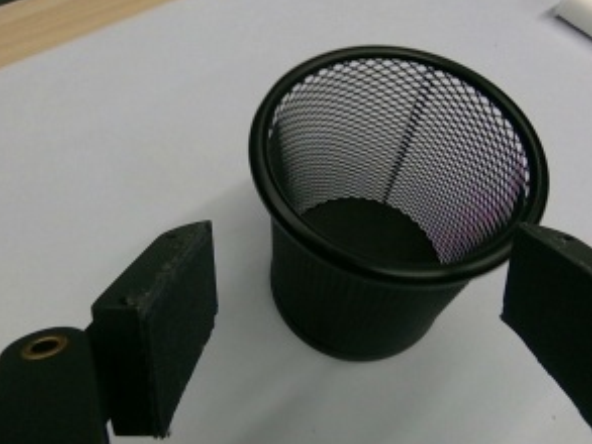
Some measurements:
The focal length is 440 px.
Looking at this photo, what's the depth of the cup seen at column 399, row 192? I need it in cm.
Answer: Around 21.5 centimetres.
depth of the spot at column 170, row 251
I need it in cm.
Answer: About 8.4 centimetres.
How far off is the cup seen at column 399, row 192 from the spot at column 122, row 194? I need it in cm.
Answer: ~14.6 centimetres
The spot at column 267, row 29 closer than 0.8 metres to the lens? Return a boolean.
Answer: True
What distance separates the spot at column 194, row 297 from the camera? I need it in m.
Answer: Maybe 0.086 metres.
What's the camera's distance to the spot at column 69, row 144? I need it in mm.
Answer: Around 258 millimetres.
